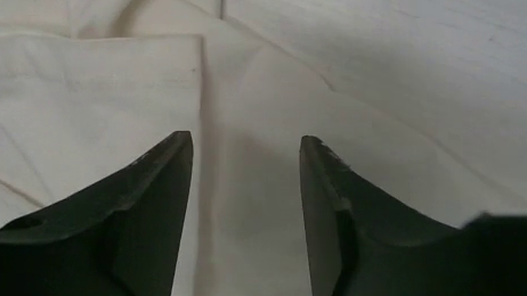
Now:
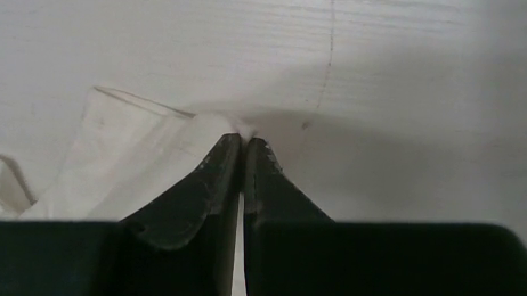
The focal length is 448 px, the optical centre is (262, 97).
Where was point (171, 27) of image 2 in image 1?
out of view
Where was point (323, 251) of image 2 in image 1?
on the gripper
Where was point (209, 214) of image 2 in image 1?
on the gripper
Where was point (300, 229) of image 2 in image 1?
on the gripper
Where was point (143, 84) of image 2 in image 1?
out of view
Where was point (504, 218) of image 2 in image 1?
out of view
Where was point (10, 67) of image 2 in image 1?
out of view
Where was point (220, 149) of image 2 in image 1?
on the gripper
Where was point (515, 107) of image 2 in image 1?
out of view
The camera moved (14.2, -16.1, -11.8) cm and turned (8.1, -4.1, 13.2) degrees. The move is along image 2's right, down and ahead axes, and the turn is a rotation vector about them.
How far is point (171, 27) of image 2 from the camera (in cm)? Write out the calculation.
In image 1: out of view, so can't triangulate
Depth ≈ 25.1 cm
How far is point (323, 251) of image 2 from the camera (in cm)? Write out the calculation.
In image 1: it moves with the camera, so can't triangulate
Depth ≈ 3.3 cm
